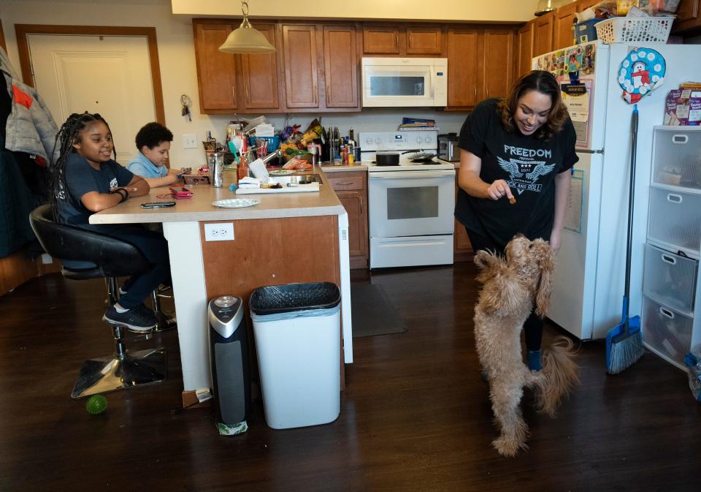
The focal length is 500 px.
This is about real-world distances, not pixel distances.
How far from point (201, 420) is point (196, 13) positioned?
3156mm

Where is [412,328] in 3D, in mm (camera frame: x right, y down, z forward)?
(371, 490, 2996)

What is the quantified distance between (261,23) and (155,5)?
0.98 metres

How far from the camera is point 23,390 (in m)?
2.38

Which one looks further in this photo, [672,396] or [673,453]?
[672,396]

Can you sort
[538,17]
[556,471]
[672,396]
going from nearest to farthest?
1. [556,471]
2. [672,396]
3. [538,17]

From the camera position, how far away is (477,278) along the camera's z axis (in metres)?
1.92

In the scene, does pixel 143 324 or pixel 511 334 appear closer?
pixel 511 334

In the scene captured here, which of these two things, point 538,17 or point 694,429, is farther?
point 538,17

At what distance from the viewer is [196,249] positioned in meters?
2.04

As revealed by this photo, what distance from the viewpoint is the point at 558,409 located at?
6.92 feet

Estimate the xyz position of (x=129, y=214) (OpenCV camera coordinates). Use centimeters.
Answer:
(-88, -12, 200)

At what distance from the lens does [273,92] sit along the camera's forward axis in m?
4.32

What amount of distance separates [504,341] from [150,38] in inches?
158

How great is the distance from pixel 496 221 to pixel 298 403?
3.50 feet

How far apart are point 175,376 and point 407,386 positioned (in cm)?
113

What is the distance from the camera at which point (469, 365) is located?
2521 millimetres

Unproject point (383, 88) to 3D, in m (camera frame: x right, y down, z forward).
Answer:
(0.29, -1.36, 4.36)

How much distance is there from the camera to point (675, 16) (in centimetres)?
257

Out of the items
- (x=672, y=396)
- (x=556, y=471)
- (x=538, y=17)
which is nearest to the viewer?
(x=556, y=471)

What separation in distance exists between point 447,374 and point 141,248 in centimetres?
153

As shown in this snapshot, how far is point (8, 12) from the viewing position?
4113 millimetres

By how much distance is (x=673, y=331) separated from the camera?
8.17 feet
